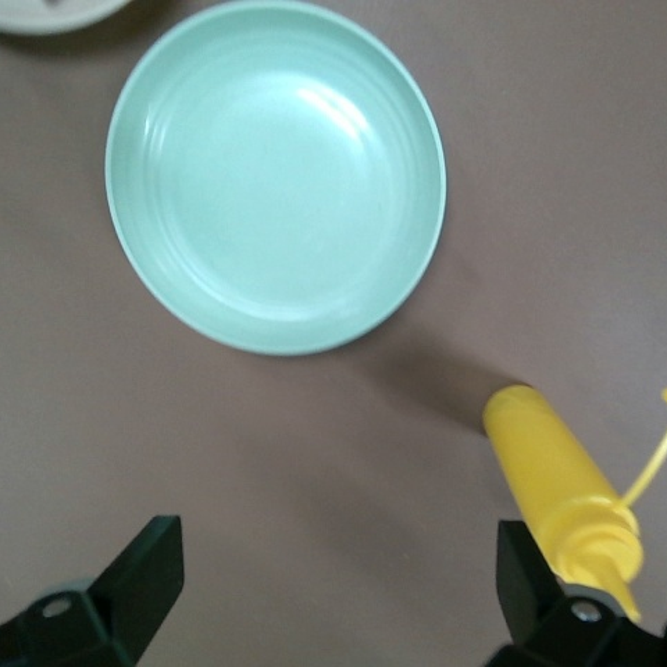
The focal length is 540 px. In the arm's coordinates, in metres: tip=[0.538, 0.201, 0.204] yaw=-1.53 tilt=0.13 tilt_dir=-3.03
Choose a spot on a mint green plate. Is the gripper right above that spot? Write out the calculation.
Mint green plate: at (275, 160)
Where the gripper would land: (358, 348)
Error right in the image ≈ -0.048 m
Error up in the image ≈ 0.122 m
Image right, in the arm's axes = (cos(yaw), sin(yaw)) = (cos(-1.53), sin(-1.53)) = (0.041, -0.999)
Image up, in the arm's axes = (-sin(yaw), cos(yaw)) = (0.999, 0.041)
Move = error right × image right + error up × image up = -0.048 × (0.041, -0.999) + 0.122 × (0.999, 0.041) = (0.120, 0.053) m
Goal = tip + move = (0.538, 0.201) + (0.120, 0.053) = (0.658, 0.254) m
Length of the move = √(0.120² + 0.053²) = 0.131 m
Lined up (within 0.02 m)? 0.131 ≥ 0.02, so no
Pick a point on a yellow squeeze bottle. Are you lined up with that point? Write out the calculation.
Yellow squeeze bottle: at (585, 528)
Where the gripper would land: (358, 348)
Error right in the image ≈ 0.102 m
Error up in the image ≈ -0.043 m
Image right, in the arm's axes = (cos(yaw), sin(yaw)) = (cos(-1.53), sin(-1.53)) = (0.041, -0.999)
Image up, in the arm's axes = (-sin(yaw), cos(yaw)) = (0.999, 0.041)
Move = error right × image right + error up × image up = 0.102 × (0.041, -0.999) + (-0.043) × (0.999, 0.041) = (-0.039, -0.104) m
Goal = tip + move = (0.538, 0.201) + (-0.039, -0.104) = (0.499, 0.097) m
Length of the move = √((-0.039)² + (-0.104)²) = 0.111 m
Lined up (within 0.02 m)? 0.111 ≥ 0.02, so no
